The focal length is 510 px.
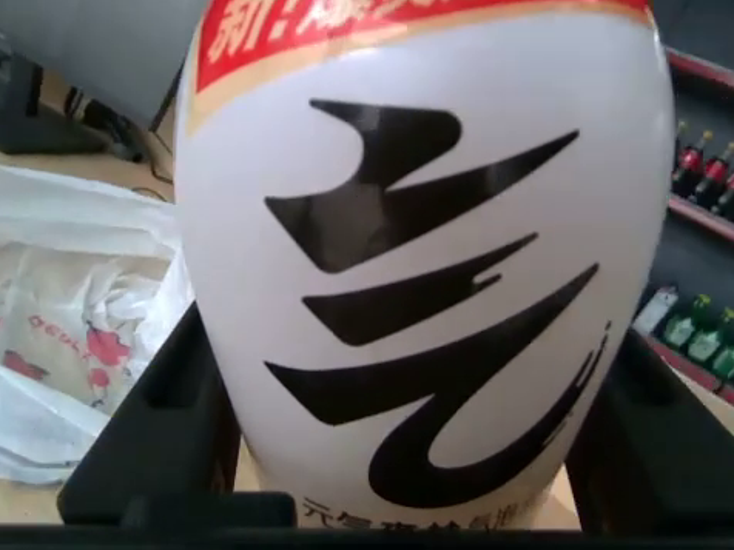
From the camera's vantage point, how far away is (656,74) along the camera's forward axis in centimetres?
6.1

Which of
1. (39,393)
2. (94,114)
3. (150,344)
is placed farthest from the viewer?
(94,114)

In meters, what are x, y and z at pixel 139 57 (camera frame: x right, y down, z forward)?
(-0.292, -0.279, 0.635)

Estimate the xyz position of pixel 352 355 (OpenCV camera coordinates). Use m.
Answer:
(-0.002, 0.010, 0.065)

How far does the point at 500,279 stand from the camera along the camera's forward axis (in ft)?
0.200

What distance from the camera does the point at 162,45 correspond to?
630mm

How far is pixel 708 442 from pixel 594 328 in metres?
0.025

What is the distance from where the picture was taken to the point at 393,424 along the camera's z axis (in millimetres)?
70

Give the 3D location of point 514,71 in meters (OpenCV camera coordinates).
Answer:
(0.016, -0.022, 0.053)

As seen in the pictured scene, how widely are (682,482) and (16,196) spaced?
19.89 inches

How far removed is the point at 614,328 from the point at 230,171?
5.6cm

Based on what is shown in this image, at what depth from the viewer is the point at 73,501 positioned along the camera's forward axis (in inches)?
2.45

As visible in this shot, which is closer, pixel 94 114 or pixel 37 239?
pixel 37 239

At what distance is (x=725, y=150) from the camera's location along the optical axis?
1770 mm

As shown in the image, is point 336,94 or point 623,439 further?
point 623,439

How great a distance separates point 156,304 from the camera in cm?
44.3

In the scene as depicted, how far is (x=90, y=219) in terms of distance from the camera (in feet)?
1.526

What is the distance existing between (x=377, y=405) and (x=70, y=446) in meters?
0.287

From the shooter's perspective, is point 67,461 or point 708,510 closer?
point 708,510

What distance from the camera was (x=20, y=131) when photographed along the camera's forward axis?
0.681 meters

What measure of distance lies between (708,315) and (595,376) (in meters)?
1.958

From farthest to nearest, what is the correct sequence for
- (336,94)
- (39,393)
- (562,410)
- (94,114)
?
(94,114) > (39,393) > (562,410) > (336,94)
